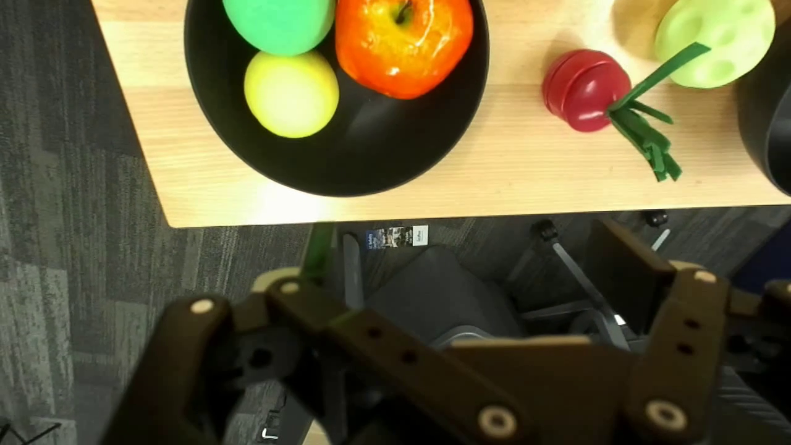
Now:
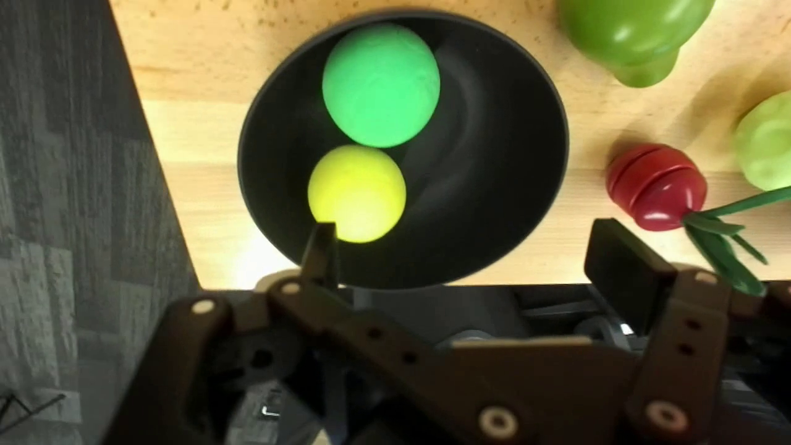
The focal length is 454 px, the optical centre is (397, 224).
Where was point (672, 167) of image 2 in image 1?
[593, 64]
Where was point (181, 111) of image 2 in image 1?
[138, 32]
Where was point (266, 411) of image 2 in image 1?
[265, 435]
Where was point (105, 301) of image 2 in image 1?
[101, 322]
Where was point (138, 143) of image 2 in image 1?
[131, 158]
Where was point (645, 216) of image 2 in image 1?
[577, 118]
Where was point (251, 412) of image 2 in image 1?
[250, 435]
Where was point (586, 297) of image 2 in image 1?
[581, 296]
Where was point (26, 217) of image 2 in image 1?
[22, 238]
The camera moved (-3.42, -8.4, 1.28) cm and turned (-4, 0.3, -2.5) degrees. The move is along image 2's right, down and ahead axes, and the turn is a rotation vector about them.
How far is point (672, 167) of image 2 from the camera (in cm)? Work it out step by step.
In image 1: (593, 64)
Lens distortion: small
Without the rotation = (593, 64) rotated by (4, -0.3, 2.5) degrees = (603, 37)
Parallax in y = 37 - 167 = -130 px
Pixels from centre = 37 - 224 = -187 px
Depth = (focal length * move down - pixels from centre * move ahead) / parallax = (454 * (-8.4) - (-187) * 1.28) / (-130) = (-3813.6 - (-239.36)) / (-130) = -3574.24 / (-130) = 27.5 cm
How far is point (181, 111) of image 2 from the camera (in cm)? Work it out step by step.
In image 1: (138, 32)
Lens distortion: small
Without the rotation = (138, 32) rotated by (4, -0.3, 2.5) degrees = (136, -19)
Parallax in y = -19 - 111 = -130 px
Pixels from centre = -19 - 224 = -243 px
Depth = (focal length * move down - pixels from centre * move ahead) / parallax = (454 * (-8.4) - (-243) * 1.28) / (-130) = (-3813.6 - (-311.04)) / (-130) = -3502.56 / (-130) = 26.9 cm
